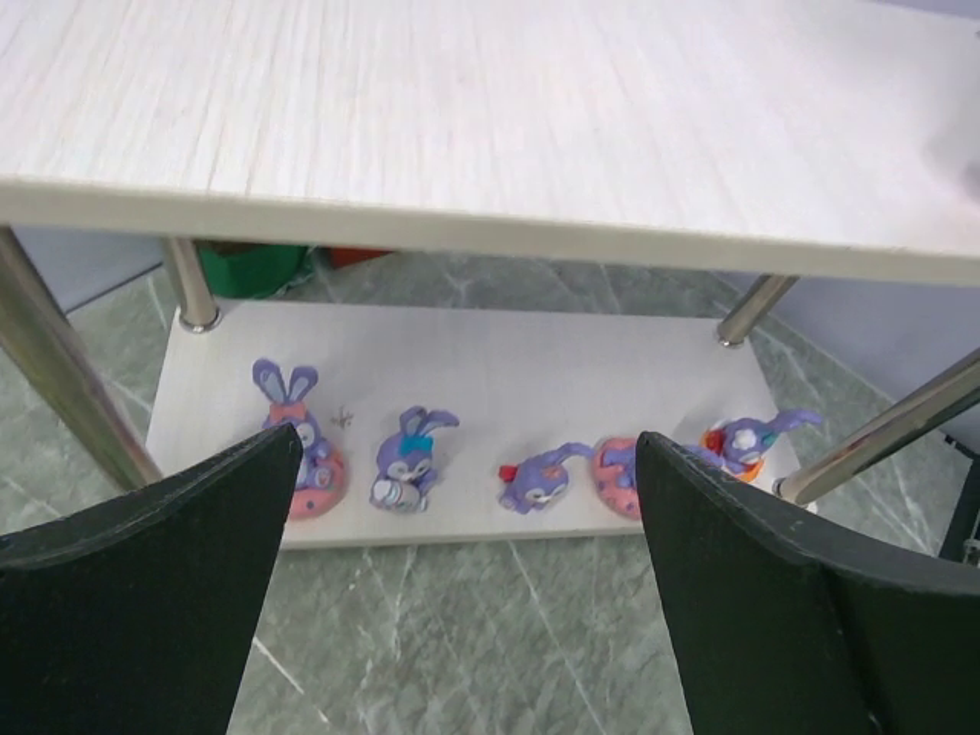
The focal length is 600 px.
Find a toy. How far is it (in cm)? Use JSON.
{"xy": [406, 478], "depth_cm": 38.6}
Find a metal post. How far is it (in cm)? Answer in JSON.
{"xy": [39, 337], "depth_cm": 21.6}
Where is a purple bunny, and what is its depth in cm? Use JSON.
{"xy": [536, 481], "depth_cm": 38.8}
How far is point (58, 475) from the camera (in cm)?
44.2
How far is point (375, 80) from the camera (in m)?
0.198
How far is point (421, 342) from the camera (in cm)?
49.3
